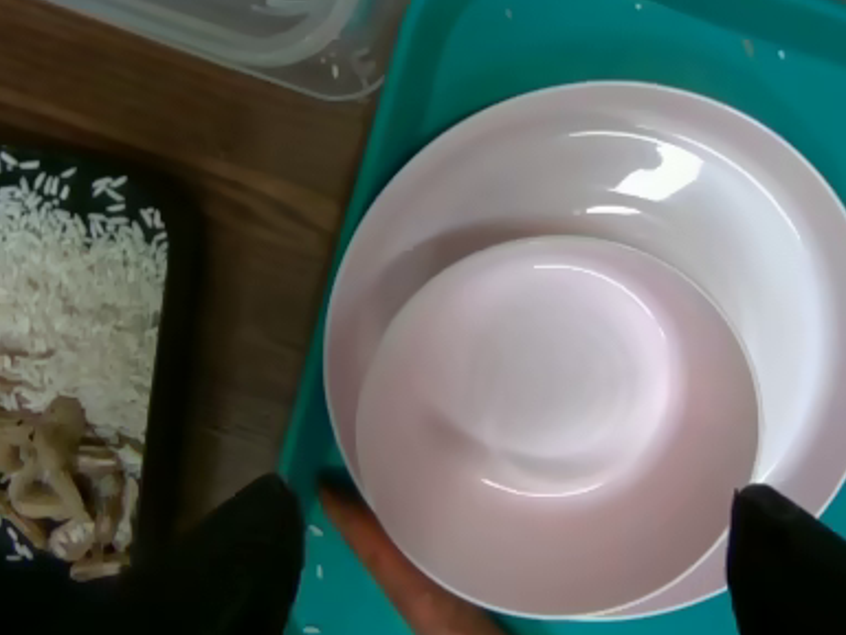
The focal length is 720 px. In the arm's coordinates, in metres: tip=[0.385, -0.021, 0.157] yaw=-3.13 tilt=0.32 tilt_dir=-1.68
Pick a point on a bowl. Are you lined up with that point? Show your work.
Bowl: pixel (539, 411)
Where the gripper would land: (498, 296)
Error right in the picture ≈ 0.015 m
Error up in the picture ≈ -0.042 m
Picture right, in the arm's axes = (cos(yaw), sin(yaw)) = (cos(-3.13), sin(-3.13)) = (-1.000, -0.012)
Picture up, in the arm's axes = (-sin(yaw), cos(yaw)) = (0.012, -1.000)
Move = error right × picture right + error up × picture up = 0.015 × (-1.000, -0.012) + (-0.042) × (0.012, -1.000) = (-0.016, 0.042) m
Target = tip + move = (0.385, -0.021) + (-0.016, 0.042) = (0.369, 0.021) m
Distance to move = √((-0.016)² + 0.042²) = 0.045 m
Lined up (within 0.02 m)? 0.045 ≥ 0.02, so no
